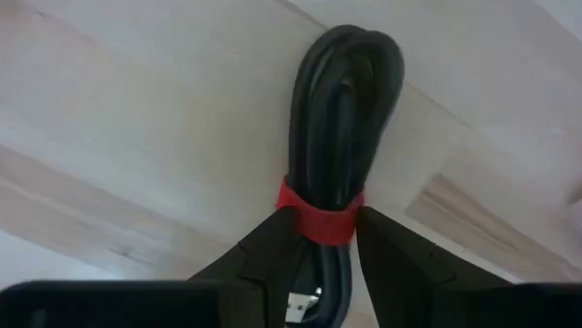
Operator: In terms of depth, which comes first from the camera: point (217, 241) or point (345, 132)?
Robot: point (345, 132)
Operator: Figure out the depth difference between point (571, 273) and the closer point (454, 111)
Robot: 3.1 cm
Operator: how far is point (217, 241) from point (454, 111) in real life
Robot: 10.4 cm
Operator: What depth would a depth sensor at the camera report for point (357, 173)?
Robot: 10.6 cm
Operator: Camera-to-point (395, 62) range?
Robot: 10.0 cm
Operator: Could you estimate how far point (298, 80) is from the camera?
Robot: 10.2 cm
